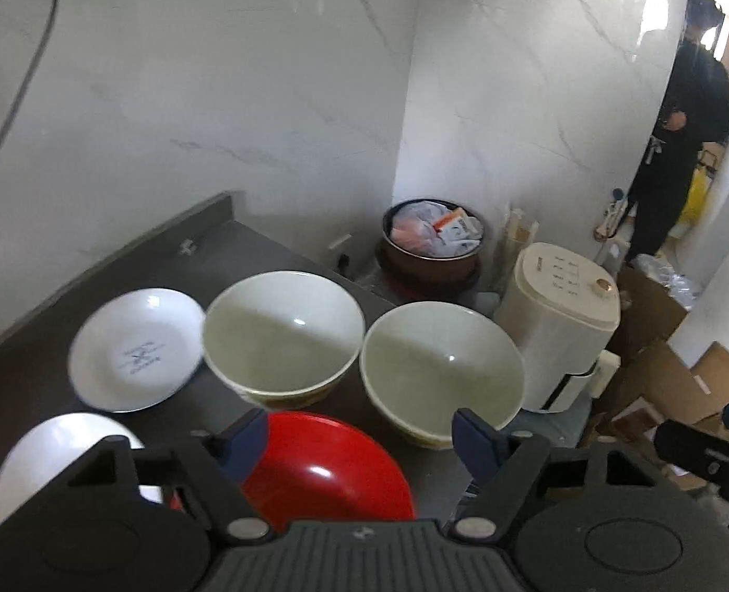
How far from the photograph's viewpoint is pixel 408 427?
0.288 metres

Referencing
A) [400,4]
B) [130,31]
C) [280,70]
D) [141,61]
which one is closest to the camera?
[130,31]

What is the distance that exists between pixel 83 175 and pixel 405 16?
2.450ft

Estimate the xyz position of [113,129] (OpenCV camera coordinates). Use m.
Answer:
(-0.307, -0.211, 0.373)

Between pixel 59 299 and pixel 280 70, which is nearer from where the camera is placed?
pixel 59 299

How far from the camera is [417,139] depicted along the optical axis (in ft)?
3.143

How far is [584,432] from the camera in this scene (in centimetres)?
68.8

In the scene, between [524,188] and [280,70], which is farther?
[524,188]

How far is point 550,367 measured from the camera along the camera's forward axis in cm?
59.0

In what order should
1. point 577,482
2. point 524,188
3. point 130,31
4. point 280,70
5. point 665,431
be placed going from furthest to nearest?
point 524,188, point 280,70, point 130,31, point 665,431, point 577,482

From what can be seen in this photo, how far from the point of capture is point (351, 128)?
78.9 centimetres

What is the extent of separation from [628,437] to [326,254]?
849 millimetres

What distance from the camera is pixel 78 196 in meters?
0.373

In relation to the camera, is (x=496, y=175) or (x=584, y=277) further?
(x=496, y=175)

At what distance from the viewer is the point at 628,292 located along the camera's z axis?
3.581ft

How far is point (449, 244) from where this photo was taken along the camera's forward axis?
808mm

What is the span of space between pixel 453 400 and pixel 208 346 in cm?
25.3

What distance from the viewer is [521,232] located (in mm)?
779

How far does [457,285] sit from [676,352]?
2.049 feet

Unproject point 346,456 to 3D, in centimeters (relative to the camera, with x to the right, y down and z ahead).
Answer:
(-1.4, 12.2, 27.9)

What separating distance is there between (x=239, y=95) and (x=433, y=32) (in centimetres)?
53.7

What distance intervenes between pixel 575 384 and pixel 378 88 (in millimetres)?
736

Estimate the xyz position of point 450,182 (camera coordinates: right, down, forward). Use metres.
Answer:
(0.225, -0.298, 0.970)
